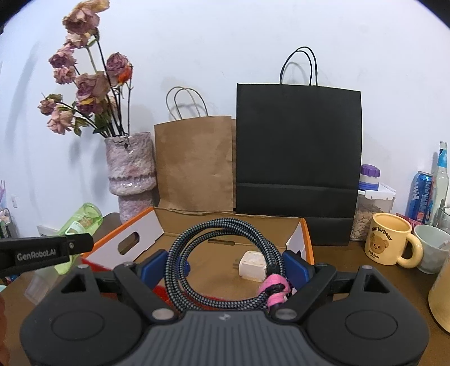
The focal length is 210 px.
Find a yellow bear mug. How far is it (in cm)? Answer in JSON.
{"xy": [389, 231], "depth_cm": 30.0}
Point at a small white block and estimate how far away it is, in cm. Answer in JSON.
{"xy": [252, 265], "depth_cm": 31.5}
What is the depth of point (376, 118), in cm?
39.9
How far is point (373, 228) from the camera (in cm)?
34.1
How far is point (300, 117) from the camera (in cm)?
35.4
